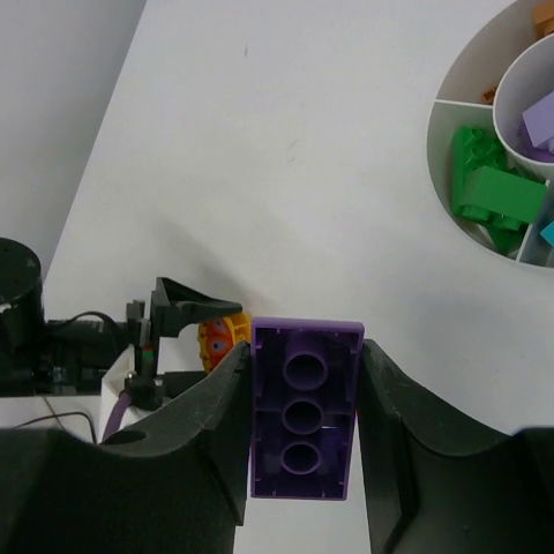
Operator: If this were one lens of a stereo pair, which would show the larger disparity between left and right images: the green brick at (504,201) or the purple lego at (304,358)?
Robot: the purple lego
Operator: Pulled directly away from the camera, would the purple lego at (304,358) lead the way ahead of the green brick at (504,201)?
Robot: no
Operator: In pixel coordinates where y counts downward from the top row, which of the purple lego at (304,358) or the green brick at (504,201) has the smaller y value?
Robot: the green brick
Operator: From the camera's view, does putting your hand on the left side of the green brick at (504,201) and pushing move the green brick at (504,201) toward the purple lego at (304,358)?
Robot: no
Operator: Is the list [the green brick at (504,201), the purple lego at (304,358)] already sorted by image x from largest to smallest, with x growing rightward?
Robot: yes
